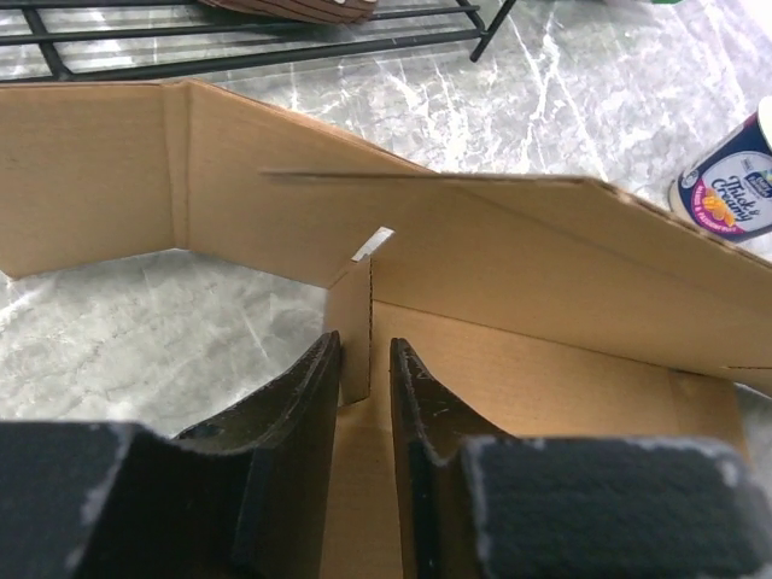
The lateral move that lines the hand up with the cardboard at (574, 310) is 73 mm right.
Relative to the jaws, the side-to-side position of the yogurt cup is 194 mm right.
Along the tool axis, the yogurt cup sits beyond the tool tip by 132 mm.
